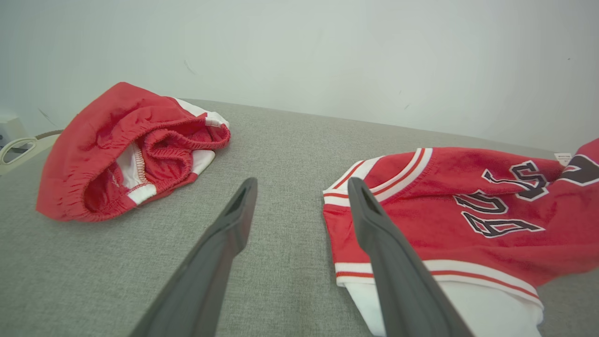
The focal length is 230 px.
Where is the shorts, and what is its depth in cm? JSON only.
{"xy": [117, 149], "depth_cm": 18.1}
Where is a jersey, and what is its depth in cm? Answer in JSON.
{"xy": [444, 210], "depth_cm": 21.2}
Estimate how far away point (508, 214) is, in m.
0.212
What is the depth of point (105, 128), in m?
0.192
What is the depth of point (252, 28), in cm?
48.8
